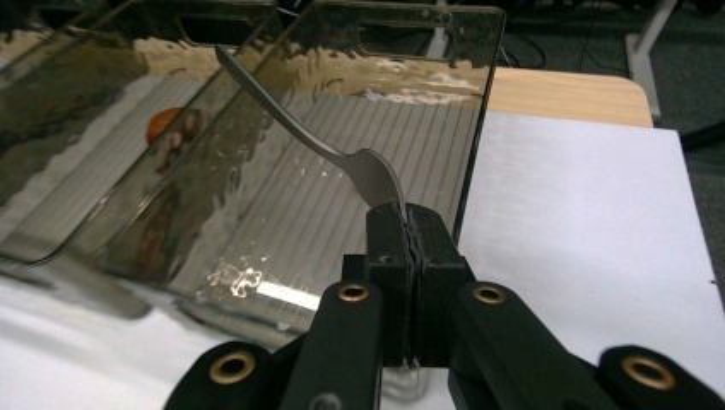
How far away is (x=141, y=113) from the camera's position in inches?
14.15

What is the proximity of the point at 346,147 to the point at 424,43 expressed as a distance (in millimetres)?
1443

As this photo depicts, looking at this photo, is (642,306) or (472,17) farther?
(472,17)

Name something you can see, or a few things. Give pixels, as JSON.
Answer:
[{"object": "fork", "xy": [317, 146]}]

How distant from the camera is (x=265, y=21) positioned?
0.296 m

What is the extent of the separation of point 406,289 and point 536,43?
68.39 inches

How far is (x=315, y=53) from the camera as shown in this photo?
331 millimetres

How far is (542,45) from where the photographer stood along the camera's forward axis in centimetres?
150.2

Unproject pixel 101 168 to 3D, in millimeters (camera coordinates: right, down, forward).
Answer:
(-225, -32, 318)

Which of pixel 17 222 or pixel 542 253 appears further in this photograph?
pixel 17 222

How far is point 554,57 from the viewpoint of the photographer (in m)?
1.449

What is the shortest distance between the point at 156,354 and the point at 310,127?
0.666 feet

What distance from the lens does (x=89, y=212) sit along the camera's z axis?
0.600ft

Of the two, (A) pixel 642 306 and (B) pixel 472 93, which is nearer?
(A) pixel 642 306

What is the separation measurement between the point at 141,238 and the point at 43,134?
0.668 ft

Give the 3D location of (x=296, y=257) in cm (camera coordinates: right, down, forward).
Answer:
(-4.3, 3.4, 24.4)

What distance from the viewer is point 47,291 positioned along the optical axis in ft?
0.784

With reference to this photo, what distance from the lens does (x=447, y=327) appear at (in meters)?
0.077
